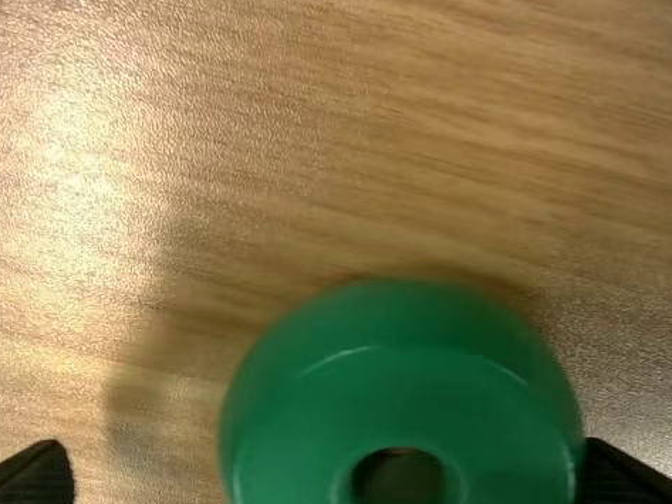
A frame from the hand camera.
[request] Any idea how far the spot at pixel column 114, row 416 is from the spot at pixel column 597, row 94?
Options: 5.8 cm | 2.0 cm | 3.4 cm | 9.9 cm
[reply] 9.9 cm
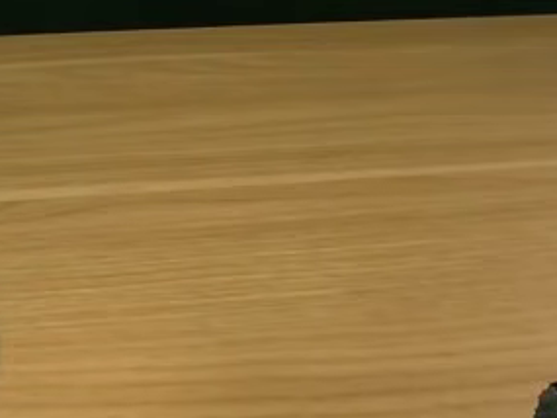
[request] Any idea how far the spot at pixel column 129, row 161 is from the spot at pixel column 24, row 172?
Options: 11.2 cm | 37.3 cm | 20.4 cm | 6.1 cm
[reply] 6.1 cm
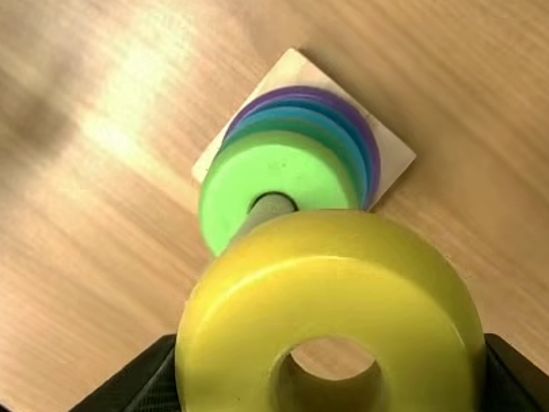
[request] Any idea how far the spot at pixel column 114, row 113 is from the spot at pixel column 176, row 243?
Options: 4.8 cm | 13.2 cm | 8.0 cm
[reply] 8.0 cm
